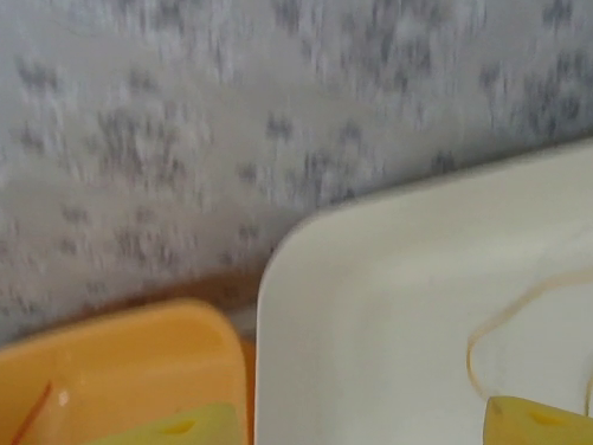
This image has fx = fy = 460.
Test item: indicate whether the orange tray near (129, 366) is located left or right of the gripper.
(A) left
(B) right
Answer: A
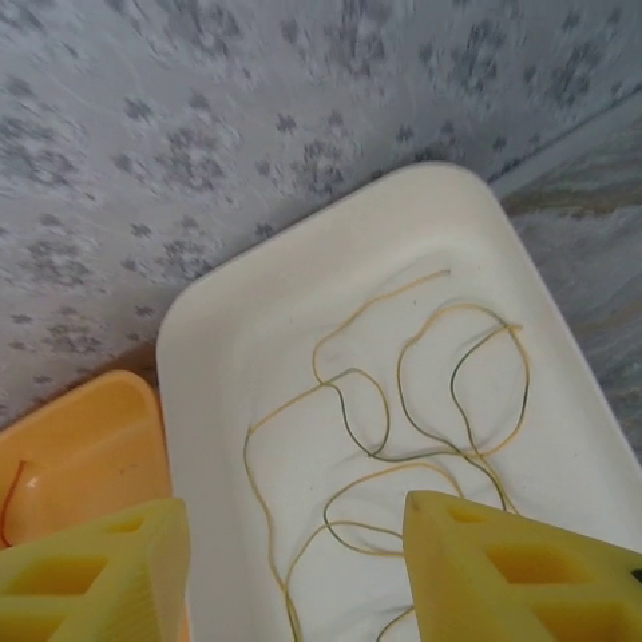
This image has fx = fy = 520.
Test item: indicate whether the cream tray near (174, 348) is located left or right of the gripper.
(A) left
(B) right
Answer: A
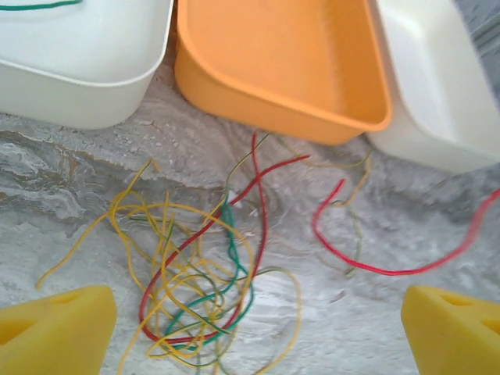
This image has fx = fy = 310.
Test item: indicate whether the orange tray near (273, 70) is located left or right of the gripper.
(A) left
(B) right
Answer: B
